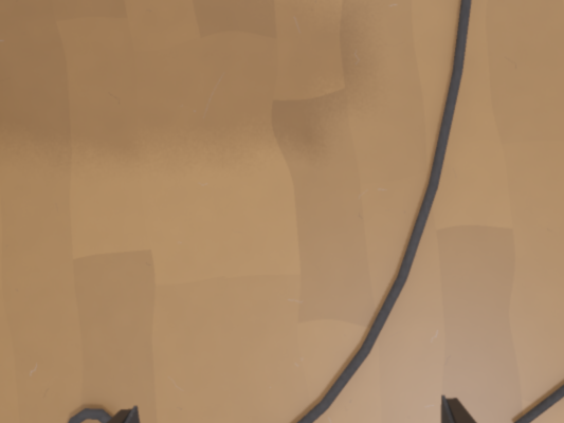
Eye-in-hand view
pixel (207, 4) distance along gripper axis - 138 mm.
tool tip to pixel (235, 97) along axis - 127 mm.
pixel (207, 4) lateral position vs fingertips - Left by 42 mm.
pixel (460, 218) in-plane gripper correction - Right by 60 mm; up by 4 mm.
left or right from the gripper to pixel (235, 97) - Left.
